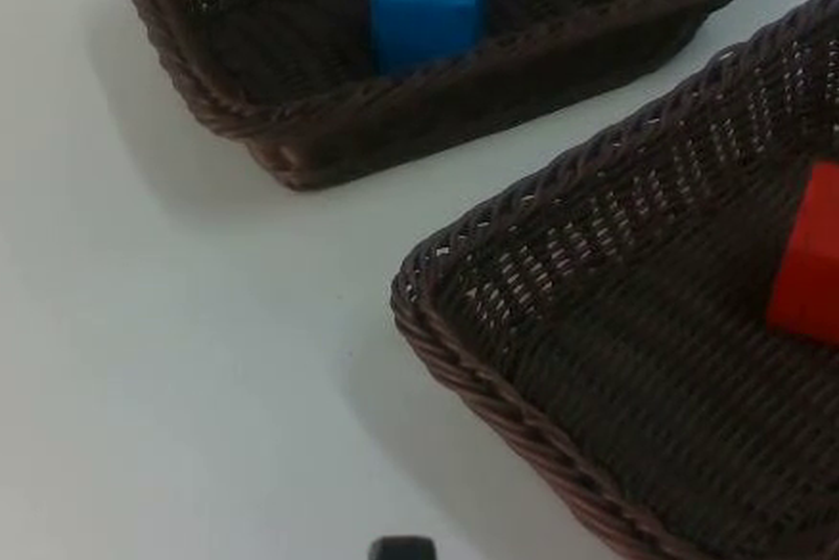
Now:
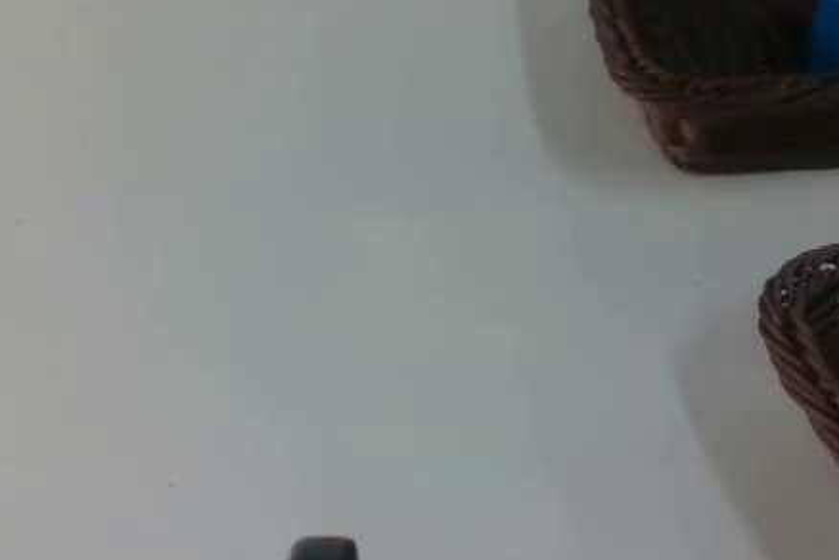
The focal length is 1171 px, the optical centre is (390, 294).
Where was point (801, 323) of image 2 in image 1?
[431, 311]
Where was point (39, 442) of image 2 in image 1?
out of view
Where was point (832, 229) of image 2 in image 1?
[445, 211]
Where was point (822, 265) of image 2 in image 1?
[437, 251]
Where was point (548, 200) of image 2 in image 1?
[178, 255]
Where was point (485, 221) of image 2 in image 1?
[120, 294]
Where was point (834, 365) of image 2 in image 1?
[475, 339]
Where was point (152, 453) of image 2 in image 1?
out of view
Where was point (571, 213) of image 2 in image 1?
[204, 262]
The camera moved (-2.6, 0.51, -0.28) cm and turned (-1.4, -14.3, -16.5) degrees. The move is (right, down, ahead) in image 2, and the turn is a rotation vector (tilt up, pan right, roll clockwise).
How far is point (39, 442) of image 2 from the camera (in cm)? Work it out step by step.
Same point in image 1: out of view, so can't triangulate
Depth by eye ~ 47.9 cm
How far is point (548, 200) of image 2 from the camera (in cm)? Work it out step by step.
Same point in image 1: (178, 255)
Lens distortion: small
Without the rotation = (178, 255) rotated by (1.4, 14.3, 16.5) degrees = (492, 211)
Disparity in x = 492 - 548 = -56 px
Pixels from centre = 492 - 390 = 102 px
Depth = (focal length * move right - pixels from centre * move ahead) / disparity = (1171 * (-2.6) - 102 * (-0.28)) / (-56) = (-3044.6 - (-28.56)) / (-56) = -3016.04 / (-56) = 53.9 cm
